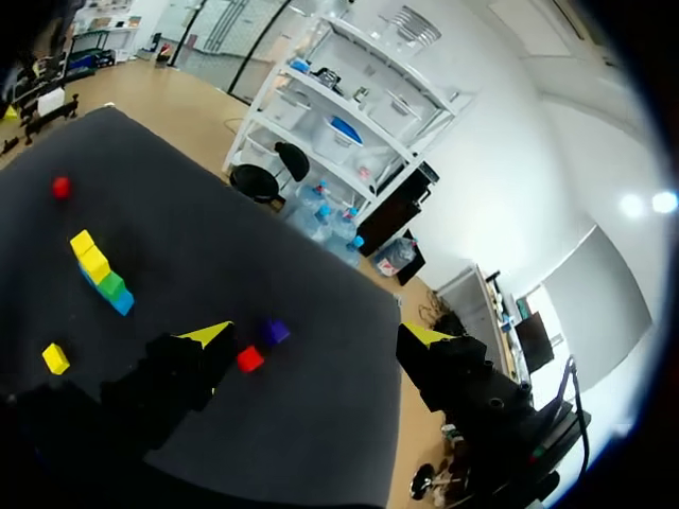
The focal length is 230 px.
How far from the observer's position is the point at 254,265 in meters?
0.42

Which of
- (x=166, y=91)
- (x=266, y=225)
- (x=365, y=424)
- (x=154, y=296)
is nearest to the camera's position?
(x=154, y=296)

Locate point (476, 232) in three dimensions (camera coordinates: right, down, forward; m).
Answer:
(1.655, -0.153, 2.025)

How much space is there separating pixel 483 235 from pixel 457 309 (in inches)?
47.09

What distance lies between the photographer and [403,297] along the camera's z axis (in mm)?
2109

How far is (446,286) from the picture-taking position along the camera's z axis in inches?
97.79

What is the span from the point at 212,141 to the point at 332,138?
126.1cm

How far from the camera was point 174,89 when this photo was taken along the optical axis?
6.288 ft

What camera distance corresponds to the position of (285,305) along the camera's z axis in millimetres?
414

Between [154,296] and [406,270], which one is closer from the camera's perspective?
[154,296]

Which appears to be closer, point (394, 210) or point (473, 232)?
point (394, 210)

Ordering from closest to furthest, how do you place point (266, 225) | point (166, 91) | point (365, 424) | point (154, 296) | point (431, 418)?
point (154, 296)
point (365, 424)
point (266, 225)
point (431, 418)
point (166, 91)

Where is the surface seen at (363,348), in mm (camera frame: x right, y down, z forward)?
(88, 228, 462)

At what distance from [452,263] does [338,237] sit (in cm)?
170.1

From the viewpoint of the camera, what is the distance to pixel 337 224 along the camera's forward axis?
1421 mm

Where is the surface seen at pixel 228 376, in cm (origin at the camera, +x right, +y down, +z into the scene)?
(-14.1, 19.3, 27.0)

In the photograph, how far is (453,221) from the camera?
204.7cm

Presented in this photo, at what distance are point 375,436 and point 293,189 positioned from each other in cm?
137.6

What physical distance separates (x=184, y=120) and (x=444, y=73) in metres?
2.47

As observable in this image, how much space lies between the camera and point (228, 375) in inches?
10.69

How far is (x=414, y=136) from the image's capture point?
161.2 cm

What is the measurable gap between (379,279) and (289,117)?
1.57 metres

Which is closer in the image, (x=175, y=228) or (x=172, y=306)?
(x=172, y=306)
